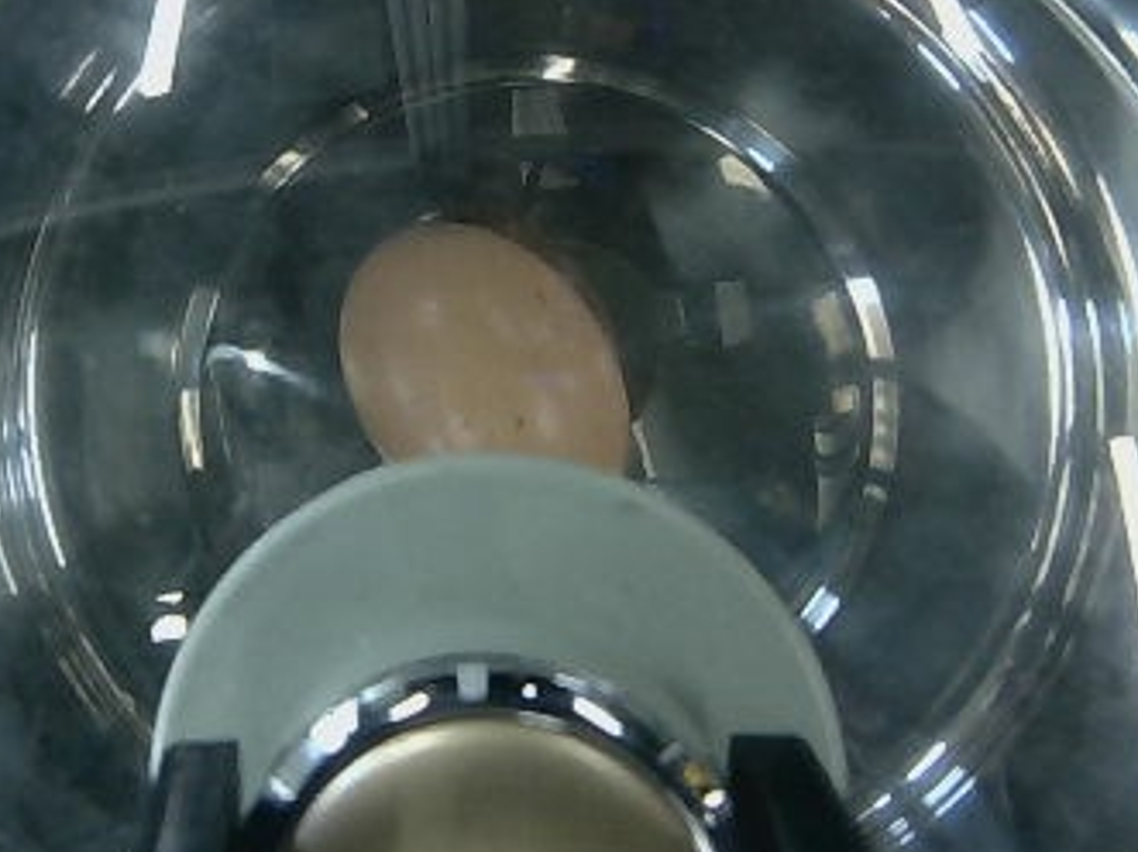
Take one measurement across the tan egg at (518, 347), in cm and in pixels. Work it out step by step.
True size ≈ 4.8 cm
Opposite edges: (343, 336), (614, 353)
Size in the image = sqrt((614 - 343)^2 + (353 - 336)^2) = 272 px
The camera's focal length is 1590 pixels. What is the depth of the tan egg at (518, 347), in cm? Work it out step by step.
Distance from the camera = focal length * true size / size in the image = 1590 * 4.8 / 272 = 28.1 cm
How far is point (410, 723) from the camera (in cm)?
13.8
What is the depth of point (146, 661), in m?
0.270
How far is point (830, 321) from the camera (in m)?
0.284
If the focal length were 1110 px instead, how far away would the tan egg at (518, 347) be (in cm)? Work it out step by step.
Distance from the camera = focal length * true size / size in the image = 1110 * 4.8 / 272 = 19.6 cm
